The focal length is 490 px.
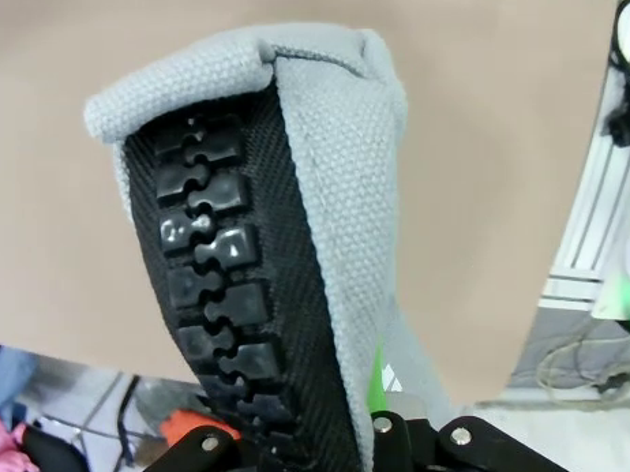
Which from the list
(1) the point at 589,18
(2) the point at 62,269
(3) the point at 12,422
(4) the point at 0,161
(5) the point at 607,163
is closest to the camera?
(1) the point at 589,18

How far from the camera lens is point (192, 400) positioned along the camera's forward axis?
158.5 centimetres

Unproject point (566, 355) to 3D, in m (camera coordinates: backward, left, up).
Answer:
(-1.515, -0.864, -0.408)

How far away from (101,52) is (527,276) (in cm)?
37.8

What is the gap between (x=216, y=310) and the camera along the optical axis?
0.205 ft

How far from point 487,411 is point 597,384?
1.456ft

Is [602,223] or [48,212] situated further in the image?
[602,223]

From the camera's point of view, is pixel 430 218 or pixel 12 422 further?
pixel 12 422

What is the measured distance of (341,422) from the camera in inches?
2.91

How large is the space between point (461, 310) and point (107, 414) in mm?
1821

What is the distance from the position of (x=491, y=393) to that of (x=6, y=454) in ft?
5.307

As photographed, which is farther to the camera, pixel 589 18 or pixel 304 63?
pixel 589 18

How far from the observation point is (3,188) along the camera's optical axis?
1.219 feet

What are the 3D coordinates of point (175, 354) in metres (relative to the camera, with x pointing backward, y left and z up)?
(-0.445, 0.131, -0.112)

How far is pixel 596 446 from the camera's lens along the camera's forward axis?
145.4 centimetres

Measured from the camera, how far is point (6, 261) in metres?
0.407

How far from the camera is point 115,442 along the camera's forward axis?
6.121 feet

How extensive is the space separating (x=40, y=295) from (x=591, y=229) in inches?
23.60

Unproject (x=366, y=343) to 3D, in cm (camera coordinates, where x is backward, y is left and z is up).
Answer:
(-7.8, -0.8, -1.7)

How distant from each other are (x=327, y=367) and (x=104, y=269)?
1.254 feet

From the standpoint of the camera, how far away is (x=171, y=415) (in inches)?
63.15

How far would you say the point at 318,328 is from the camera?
0.224 ft

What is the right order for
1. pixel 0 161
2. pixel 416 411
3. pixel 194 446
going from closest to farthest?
pixel 194 446 < pixel 416 411 < pixel 0 161
